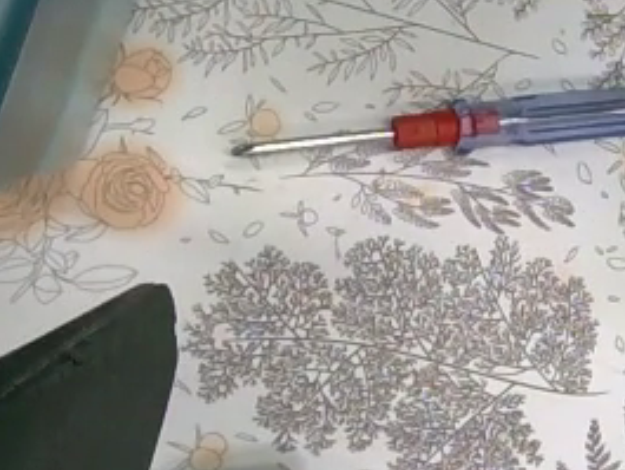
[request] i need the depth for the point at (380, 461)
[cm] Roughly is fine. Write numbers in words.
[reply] thirty-five centimetres
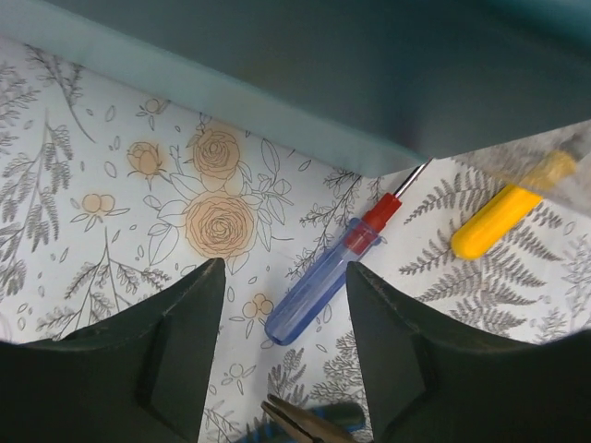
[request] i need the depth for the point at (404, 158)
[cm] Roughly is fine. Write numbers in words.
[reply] thirteen centimetres
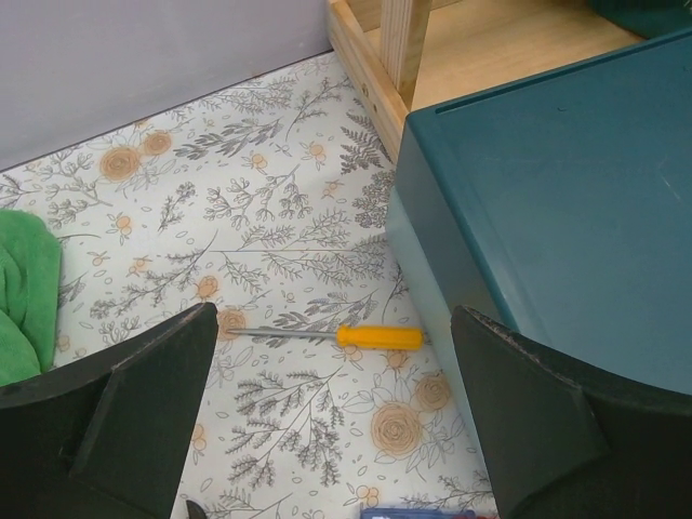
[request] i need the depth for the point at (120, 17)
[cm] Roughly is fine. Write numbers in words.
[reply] thirty-five centimetres
